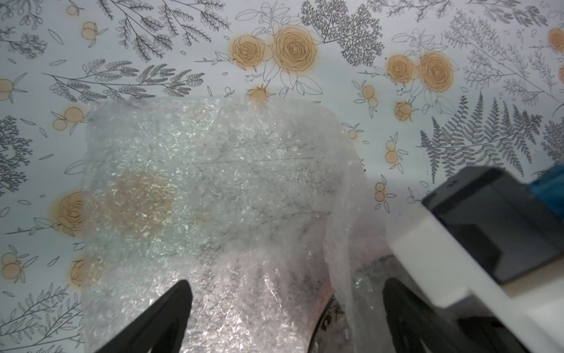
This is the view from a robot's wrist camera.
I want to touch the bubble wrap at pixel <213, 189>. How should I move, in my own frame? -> 57mm to the left, 7mm up, 74mm forward
